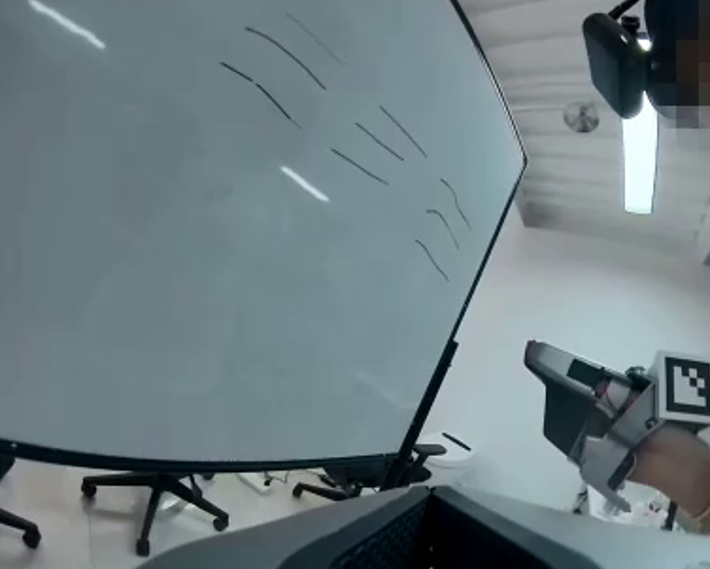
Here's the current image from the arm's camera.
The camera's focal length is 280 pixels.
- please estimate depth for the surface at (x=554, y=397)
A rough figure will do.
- 24 centimeters
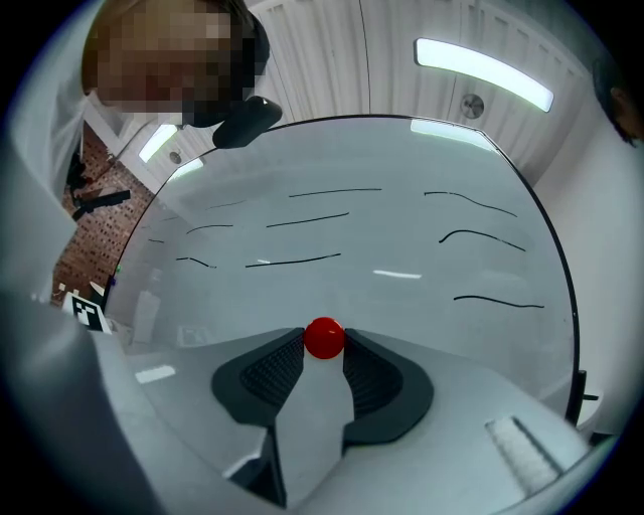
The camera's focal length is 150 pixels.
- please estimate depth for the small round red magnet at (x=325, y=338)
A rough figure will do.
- 10 centimeters
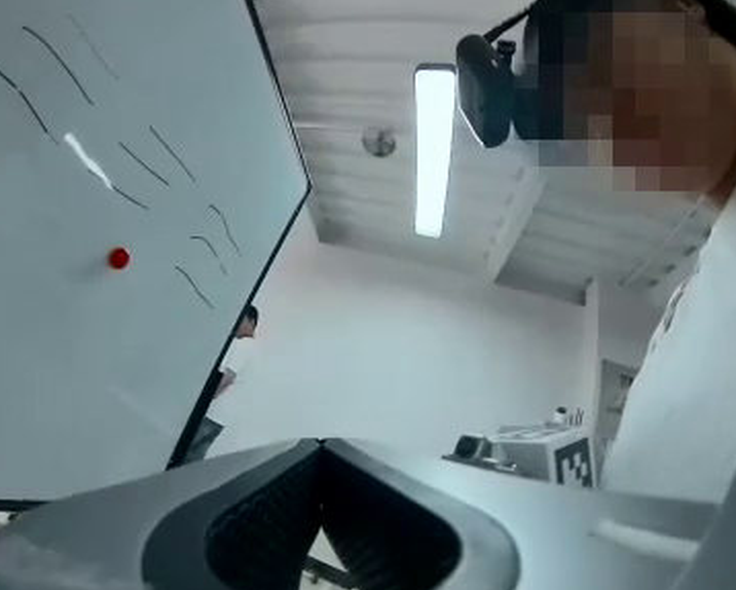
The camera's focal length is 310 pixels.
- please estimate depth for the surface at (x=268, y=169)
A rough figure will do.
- 68 centimeters
